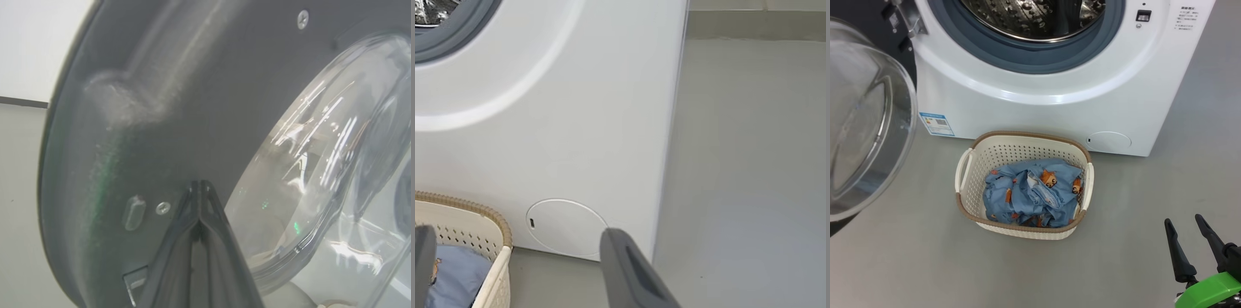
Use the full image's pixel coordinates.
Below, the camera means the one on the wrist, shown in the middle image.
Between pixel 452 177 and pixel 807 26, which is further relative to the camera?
pixel 807 26

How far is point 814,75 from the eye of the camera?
0.998 meters

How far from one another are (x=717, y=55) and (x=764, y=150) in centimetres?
36.9

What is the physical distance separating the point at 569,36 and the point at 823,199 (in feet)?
1.620

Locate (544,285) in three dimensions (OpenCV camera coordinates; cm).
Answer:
(-9.8, 17.4, 54.5)

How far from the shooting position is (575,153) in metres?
0.443

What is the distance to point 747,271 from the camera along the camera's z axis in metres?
0.584

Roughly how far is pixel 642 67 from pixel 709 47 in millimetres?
795

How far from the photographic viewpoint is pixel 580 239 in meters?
0.532

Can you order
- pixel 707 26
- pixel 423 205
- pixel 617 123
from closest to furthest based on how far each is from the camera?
pixel 617 123 → pixel 423 205 → pixel 707 26

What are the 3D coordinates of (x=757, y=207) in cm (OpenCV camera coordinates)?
(18.8, 7.9, 67.8)

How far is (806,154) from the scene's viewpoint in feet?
2.567

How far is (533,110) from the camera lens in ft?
1.366

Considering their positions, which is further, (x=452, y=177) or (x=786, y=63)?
(x=786, y=63)

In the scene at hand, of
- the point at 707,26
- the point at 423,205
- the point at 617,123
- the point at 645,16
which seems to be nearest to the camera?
the point at 645,16

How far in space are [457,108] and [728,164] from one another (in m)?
0.472

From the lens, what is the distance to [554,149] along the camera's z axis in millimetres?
446

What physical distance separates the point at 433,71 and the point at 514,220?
0.217m

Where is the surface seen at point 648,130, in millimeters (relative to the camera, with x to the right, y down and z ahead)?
(23, -21, 413)

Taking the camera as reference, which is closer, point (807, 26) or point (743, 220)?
point (743, 220)

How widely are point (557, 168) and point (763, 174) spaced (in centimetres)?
39.7

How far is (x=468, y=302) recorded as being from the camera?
411 mm

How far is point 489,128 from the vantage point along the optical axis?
438mm
